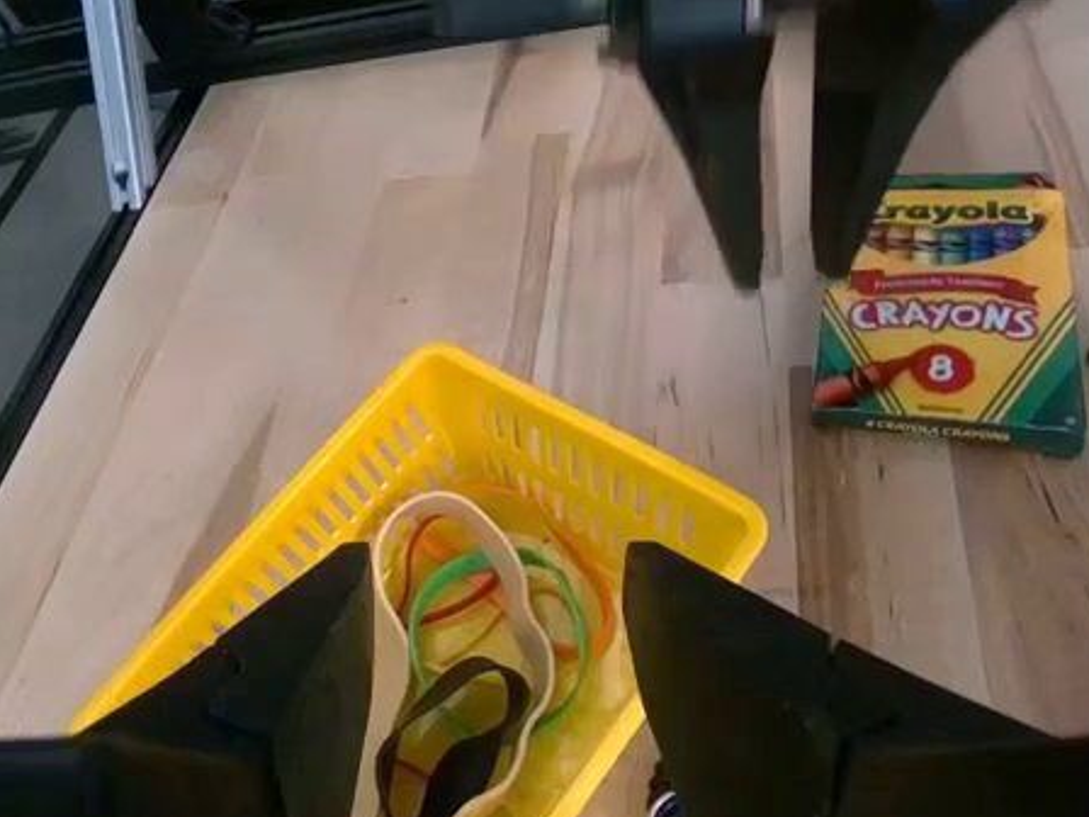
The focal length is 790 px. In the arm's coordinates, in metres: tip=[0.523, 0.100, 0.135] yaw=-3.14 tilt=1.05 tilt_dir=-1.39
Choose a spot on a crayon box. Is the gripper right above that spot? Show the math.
Crayon box: pixel (949, 358)
Going straight down, the gripper lands at: (593, 737)
Gap right in the picture ~ 0.117 m
Gap up in the picture ~ 0.116 m
Picture right, in the arm's axes = (cos(yaw), sin(yaw)) = (cos(-3.14), sin(-3.14)) = (-1.000, -0.002)
Picture up, in the arm's axes = (-sin(yaw), cos(yaw)) = (0.002, -1.000)
Move = gap right * picture right + gap up * picture up = 0.117 * (-1.000, -0.002) + 0.116 * (0.002, -1.000) = (-0.117, -0.116) m
New position = tip + move = (0.523, 0.100) + (-0.117, -0.116) = (0.406, -0.016) m
Length of the move = sqrt((-0.117)**2 + (-0.116)**2) = 0.165 m
Lined up (within 0.02 m)? 0.165 >= 0.02, so no
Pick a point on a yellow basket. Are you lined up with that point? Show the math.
Yellow basket: pixel (453, 424)
Going straight down, the gripper lands at: (593, 737)
Gap right in the picture ~ -0.034 m
Gap up in the picture ~ 0.103 m
Picture right, in the arm's axes = (cos(yaw), sin(yaw)) = (cos(-3.14), sin(-3.14)) = (-1.000, -0.002)
Picture up, in the arm's axes = (-sin(yaw), cos(yaw)) = (0.002, -1.000)
Move = gap right * picture right + gap up * picture up = -0.034 * (-1.000, -0.002) + 0.103 * (0.002, -1.000) = (0.034, -0.103) m
New position = tip + move = (0.523, 0.100) + (0.034, -0.103) = (0.557, -0.003) m
Length of the move = sqrt(0.034**2 + (-0.103)**2) = 0.108 m
Lined up (within 0.02 m)? 0.108 >= 0.02, so no
